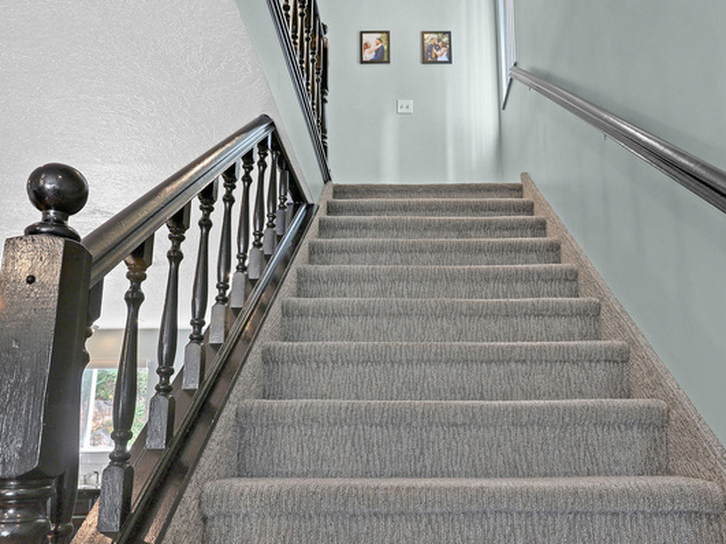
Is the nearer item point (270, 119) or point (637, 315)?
point (637, 315)

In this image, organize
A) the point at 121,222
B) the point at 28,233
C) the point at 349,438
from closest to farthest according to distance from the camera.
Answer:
the point at 28,233 → the point at 121,222 → the point at 349,438

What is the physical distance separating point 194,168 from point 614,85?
4.81ft

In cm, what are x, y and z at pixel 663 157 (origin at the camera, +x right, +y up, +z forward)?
(67, 25, 152)

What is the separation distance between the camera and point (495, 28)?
597 cm

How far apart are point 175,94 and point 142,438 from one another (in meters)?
1.47

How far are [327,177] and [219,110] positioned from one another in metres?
1.73

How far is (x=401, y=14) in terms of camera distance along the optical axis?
6.11 meters

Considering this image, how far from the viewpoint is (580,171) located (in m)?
2.84

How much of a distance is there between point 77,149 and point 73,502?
7.72 ft

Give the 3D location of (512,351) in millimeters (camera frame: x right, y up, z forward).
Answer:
(442, -236, 2024)

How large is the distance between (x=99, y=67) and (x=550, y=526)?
1999 millimetres

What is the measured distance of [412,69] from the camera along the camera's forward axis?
237 inches

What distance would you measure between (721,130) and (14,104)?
242 cm

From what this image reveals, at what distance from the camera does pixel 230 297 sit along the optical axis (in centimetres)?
210

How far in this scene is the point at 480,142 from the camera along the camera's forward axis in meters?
5.81

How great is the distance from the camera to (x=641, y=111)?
201 centimetres

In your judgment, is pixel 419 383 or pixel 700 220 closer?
pixel 700 220

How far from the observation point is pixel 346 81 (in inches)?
237

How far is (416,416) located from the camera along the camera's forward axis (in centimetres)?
171

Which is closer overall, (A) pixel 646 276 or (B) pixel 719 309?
(B) pixel 719 309

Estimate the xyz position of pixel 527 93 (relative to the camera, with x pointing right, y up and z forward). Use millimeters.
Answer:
(1038, 1112, 4363)

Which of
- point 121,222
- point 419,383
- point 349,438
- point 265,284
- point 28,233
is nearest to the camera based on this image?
point 28,233
